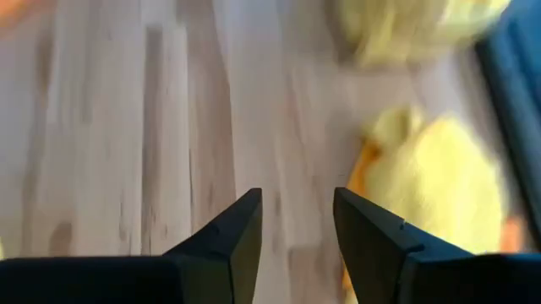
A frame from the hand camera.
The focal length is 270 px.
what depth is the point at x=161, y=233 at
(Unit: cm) 24.9 cm.
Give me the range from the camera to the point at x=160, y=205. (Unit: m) The camera is 0.254 m from the point at x=160, y=205.
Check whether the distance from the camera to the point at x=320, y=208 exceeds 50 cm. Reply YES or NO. NO
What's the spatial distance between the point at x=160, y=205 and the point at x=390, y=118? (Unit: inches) 9.5 in
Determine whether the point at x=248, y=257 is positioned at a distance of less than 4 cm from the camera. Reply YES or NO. NO
